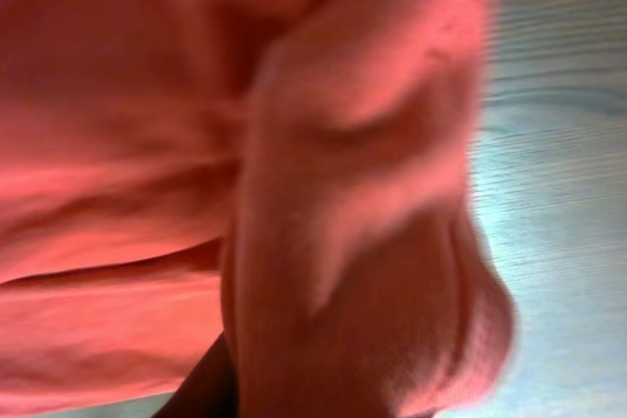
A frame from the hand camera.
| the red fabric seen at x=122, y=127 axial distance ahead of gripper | 5 centimeters |
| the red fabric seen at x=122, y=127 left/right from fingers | Left 5 centimeters |
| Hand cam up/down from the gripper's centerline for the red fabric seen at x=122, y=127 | Up |
